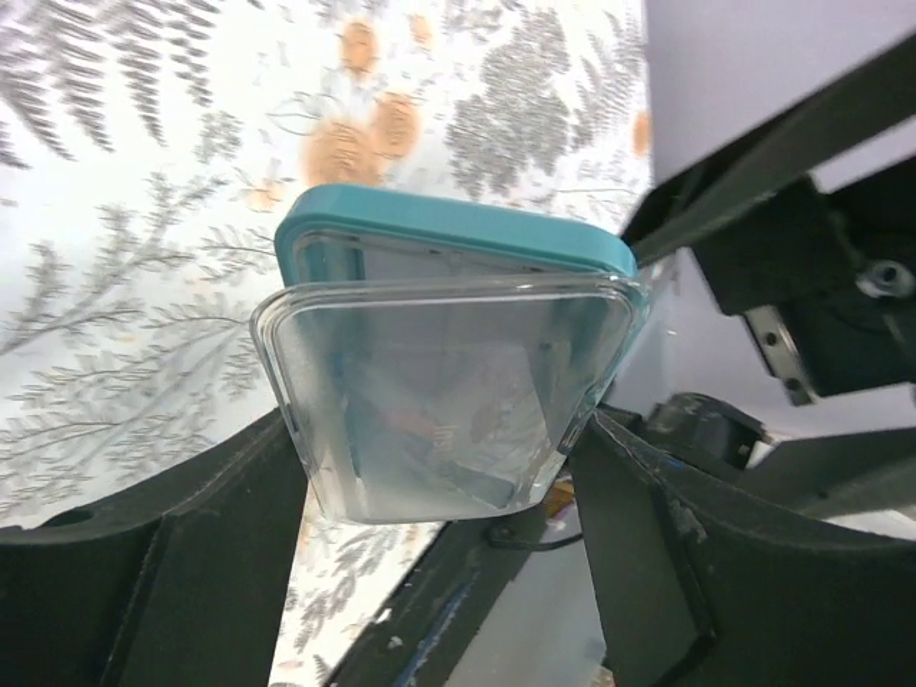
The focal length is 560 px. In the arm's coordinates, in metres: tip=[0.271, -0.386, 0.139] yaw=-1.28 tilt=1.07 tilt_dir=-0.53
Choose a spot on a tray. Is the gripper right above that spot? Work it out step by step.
Tray: pixel (455, 344)
Where the gripper would land: (441, 416)
Offset right in the picture ≈ -0.031 m (as if seen from straight overhead; perspective puts the point's pixel right of the landing spot)
Offset up in the picture ≈ 0.029 m
Picture right, in the arm's axes = (cos(yaw), sin(yaw)) = (cos(-1.28), sin(-1.28)) = (0.287, -0.958)
Picture up, in the arm's axes = (-sin(yaw), cos(yaw)) = (0.958, 0.287)
Move = offset right × picture right + offset up × picture up = -0.031 × (0.287, -0.958) + 0.029 × (0.958, 0.287) = (0.019, 0.038) m
Goal = tip + move = (0.271, -0.386) + (0.019, 0.038) = (0.290, -0.348) m
Distance to move = √(0.019² + 0.038²) = 0.042 m
Lined up (within 0.02 m)? 0.042 ≥ 0.02, so no
